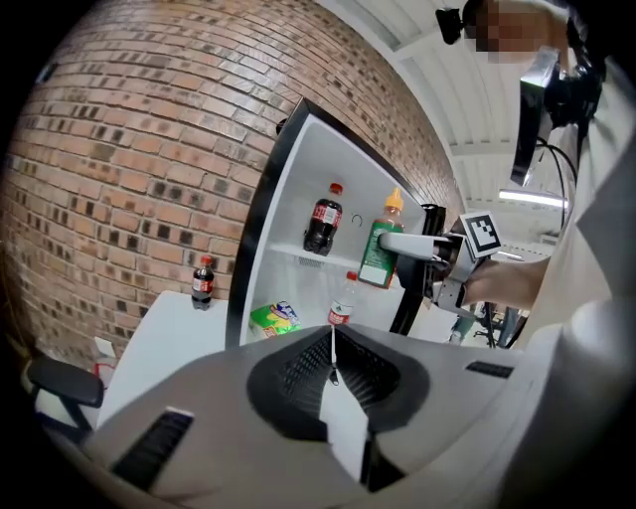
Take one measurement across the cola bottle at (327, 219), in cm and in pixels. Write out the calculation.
Actual size ~ 5.8 cm
Edges: (312, 214), (339, 223)
Size in pixels = sqrt((339 - 312)**2 + (223 - 214)**2) = 28 px
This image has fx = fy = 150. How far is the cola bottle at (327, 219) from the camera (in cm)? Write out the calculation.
Depth = focal length * actual size / size in pixels = 150 * 5.8 / 28 = 31.1 cm
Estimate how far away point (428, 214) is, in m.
0.37
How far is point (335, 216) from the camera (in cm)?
30.8
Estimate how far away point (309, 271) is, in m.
0.41
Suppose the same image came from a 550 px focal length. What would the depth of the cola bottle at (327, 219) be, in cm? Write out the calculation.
Depth = focal length * actual size / size in pixels = 550 * 5.8 / 28 = 113.9 cm
